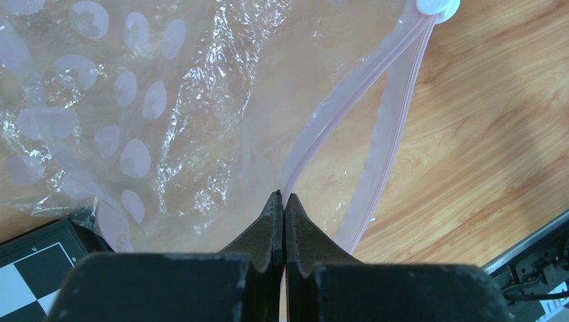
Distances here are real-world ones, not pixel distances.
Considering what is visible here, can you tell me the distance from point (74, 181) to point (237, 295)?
295 mm

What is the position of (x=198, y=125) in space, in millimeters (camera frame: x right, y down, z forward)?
(-82, -34, 281)

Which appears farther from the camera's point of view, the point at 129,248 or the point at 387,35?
the point at 387,35

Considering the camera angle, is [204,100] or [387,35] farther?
[387,35]

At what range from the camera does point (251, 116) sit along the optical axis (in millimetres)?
292

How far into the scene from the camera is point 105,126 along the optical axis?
26.4 centimetres

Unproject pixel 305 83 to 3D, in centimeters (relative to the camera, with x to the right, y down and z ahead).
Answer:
(2.1, -7.8, 29.9)

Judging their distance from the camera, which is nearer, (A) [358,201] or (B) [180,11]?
(B) [180,11]

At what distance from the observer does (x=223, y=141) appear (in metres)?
0.289

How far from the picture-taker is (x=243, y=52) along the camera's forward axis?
0.283 m

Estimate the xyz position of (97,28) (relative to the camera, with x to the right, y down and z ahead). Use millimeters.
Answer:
(-162, -114, 255)

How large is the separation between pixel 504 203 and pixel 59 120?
1.638 ft

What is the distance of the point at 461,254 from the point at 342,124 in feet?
0.758

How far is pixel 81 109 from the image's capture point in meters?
0.259

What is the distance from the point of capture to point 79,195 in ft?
0.871

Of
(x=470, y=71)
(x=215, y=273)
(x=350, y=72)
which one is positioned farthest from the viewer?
(x=470, y=71)

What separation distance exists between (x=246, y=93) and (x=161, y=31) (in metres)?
0.092

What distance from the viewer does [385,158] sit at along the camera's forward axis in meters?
0.328

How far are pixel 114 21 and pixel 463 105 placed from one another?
37.2 centimetres

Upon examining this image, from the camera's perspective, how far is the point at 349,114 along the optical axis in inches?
12.37

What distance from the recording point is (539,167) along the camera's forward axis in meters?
0.378

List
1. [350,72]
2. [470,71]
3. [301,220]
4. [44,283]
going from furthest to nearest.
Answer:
[470,71] > [350,72] > [44,283] > [301,220]

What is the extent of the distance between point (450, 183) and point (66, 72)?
1.356ft
